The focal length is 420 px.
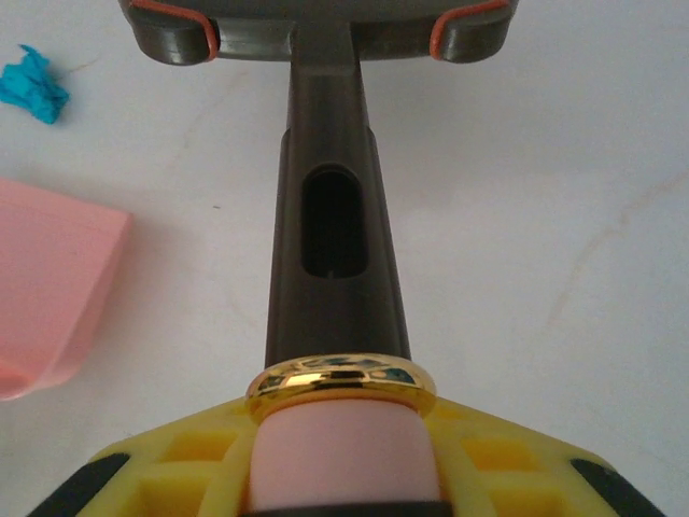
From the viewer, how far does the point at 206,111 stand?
0.30 metres

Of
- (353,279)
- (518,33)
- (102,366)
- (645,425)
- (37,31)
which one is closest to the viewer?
(353,279)

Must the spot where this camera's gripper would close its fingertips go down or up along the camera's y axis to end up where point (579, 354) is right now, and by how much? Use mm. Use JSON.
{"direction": "down", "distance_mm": 22}

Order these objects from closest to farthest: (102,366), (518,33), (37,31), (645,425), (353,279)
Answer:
(353,279)
(645,425)
(518,33)
(102,366)
(37,31)

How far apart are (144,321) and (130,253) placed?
0.05 metres

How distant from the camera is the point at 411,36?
0.417 ft

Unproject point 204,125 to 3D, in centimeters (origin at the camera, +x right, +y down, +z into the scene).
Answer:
(-9.8, -9.4, 29.8)

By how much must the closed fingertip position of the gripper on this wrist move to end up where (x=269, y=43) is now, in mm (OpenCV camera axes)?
(-23, -99, 34)

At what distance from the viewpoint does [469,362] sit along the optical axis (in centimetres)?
25.2

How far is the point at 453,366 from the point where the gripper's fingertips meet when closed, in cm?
17.6

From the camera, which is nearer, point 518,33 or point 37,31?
point 518,33

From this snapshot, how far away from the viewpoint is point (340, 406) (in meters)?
0.06

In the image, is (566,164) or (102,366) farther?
(102,366)

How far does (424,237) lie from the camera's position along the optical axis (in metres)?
0.26

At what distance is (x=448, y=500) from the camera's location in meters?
0.06

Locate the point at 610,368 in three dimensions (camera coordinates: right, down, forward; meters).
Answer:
(0.152, 0.063, 0.237)

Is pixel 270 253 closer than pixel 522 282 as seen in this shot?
No

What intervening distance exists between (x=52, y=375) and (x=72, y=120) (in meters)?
0.19

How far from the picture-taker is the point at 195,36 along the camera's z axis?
123 millimetres

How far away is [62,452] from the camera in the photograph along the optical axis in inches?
11.77

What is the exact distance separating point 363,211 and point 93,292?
28.0 centimetres

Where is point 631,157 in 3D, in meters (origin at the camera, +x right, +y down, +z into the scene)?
(0.169, -0.059, 0.244)

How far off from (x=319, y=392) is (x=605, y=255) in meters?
0.24

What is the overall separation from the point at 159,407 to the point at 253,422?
10.10 inches

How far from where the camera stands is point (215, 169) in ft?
0.96

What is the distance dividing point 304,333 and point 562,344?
0.23m

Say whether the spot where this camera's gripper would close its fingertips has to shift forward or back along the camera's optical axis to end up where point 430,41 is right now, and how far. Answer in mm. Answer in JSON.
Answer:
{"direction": "forward", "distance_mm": 35}
